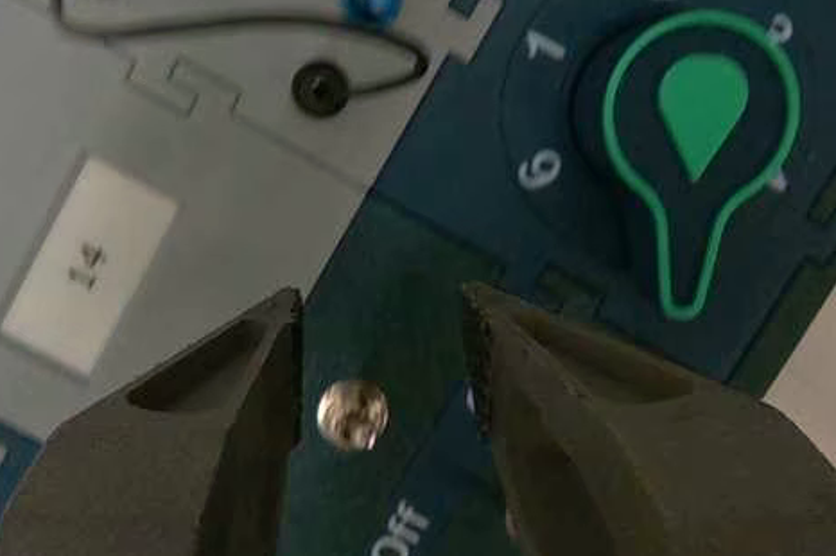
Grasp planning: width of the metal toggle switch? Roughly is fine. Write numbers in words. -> eighteen millimetres
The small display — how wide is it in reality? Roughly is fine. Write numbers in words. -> twenty-five millimetres
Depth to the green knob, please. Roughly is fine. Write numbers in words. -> one hundred sixty-one millimetres
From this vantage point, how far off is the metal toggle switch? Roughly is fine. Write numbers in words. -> one hundred ninety millimetres
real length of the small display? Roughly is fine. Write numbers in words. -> forty-nine millimetres
